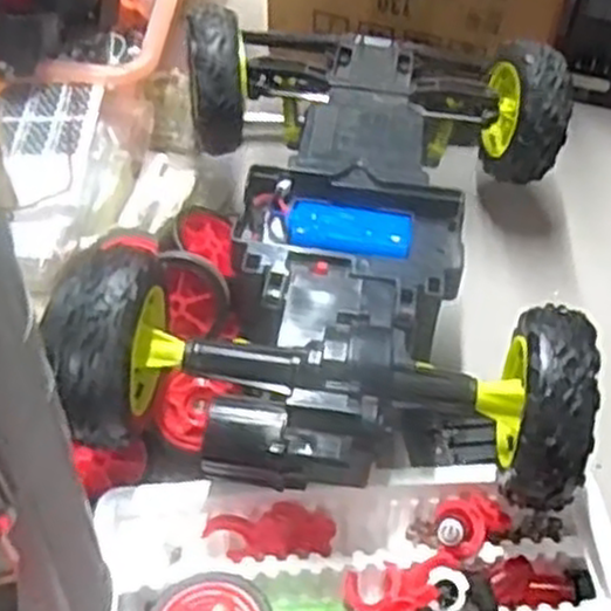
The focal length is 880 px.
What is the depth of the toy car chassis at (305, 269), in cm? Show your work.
Endpoints: (40, 326), (595, 326)
Real span ≈ 32.3 cm
Apparent span = 595 − 40 = 555 px
Distance from the camera = focal length × real span / apparent span = 880 × 32.3 / 555 = 51.2 cm
